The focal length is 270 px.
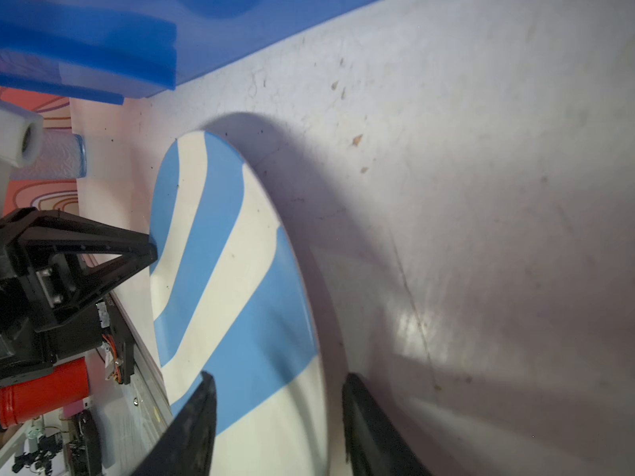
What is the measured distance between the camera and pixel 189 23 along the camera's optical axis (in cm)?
8.1

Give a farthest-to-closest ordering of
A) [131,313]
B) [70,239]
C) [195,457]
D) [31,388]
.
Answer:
[31,388] > [131,313] > [70,239] > [195,457]

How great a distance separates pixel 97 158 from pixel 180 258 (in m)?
0.285

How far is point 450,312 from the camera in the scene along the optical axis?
0.256ft

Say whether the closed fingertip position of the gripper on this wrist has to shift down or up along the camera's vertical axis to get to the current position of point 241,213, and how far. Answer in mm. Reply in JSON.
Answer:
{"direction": "up", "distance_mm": 60}

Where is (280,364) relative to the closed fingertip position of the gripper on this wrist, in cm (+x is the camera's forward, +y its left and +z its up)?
(2.2, 0.2, -0.2)

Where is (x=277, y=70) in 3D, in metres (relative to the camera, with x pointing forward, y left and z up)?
(0.101, 0.016, 0.060)

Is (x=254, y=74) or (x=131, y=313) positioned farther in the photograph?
(x=131, y=313)

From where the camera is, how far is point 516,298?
0.069 m

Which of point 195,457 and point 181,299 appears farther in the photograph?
point 181,299

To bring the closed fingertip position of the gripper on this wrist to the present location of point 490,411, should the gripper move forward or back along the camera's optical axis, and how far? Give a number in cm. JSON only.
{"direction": "back", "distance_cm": 1.8}

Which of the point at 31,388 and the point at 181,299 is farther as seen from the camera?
the point at 31,388

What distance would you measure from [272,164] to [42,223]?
191 mm

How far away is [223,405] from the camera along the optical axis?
0.150 metres

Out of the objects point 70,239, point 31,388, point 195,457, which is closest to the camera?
point 195,457

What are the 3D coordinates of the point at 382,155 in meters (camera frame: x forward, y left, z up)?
(0.081, -0.018, 0.023)

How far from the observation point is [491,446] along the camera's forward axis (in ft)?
0.250

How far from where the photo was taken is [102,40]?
0.088m

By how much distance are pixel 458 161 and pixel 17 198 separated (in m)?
0.725

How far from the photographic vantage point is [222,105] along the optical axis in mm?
125

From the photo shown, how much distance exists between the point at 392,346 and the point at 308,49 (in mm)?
97

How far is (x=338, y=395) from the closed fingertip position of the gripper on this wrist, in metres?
0.026

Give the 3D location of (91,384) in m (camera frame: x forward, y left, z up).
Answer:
(0.571, 0.543, -0.332)

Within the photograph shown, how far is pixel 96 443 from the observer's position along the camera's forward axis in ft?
1.829

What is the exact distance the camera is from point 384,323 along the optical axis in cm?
9.0

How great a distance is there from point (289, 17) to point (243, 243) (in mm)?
81

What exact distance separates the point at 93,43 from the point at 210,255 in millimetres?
97
